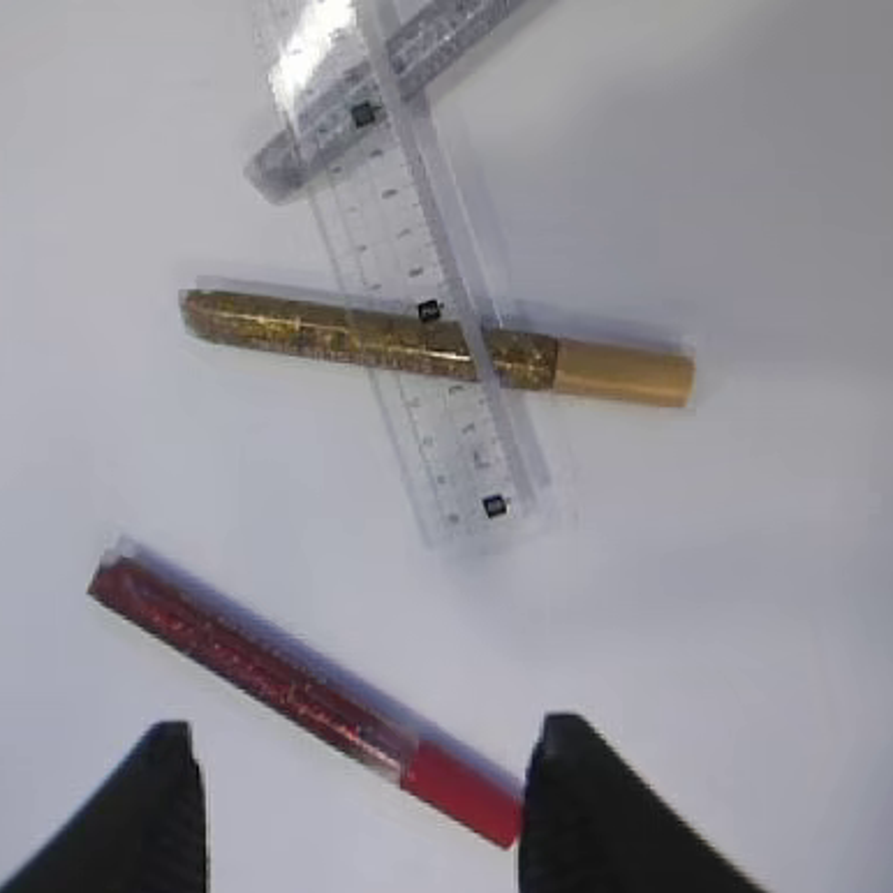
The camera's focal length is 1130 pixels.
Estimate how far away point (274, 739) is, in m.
0.309
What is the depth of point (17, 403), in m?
0.317
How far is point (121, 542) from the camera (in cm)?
31.4
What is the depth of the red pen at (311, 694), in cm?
31.4
